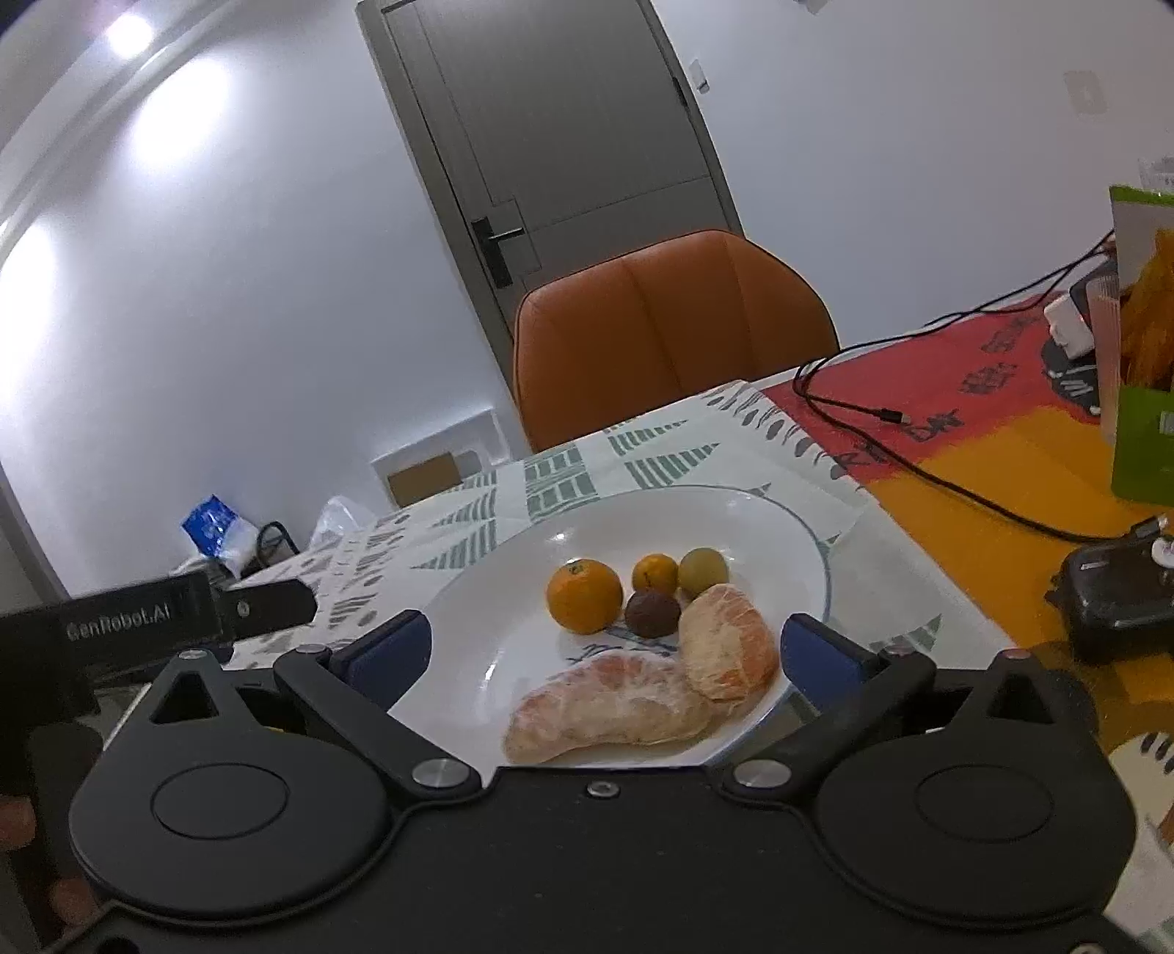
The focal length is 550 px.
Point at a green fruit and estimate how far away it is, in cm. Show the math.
Pixel: (703, 568)
Edges: (678, 581), (724, 559)
Size in the image = sqrt((724 - 678)^2 + (581 - 559)^2) = 51 px
True size: about 2.4 cm
Distance = focal length * true size / size in the image = 550 * 2.4 / 51 = 25.9 cm
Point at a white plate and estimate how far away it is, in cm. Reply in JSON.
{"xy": [499, 643], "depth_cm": 28.2}
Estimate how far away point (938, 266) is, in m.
0.785
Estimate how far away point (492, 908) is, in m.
0.037
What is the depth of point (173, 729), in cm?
5.2
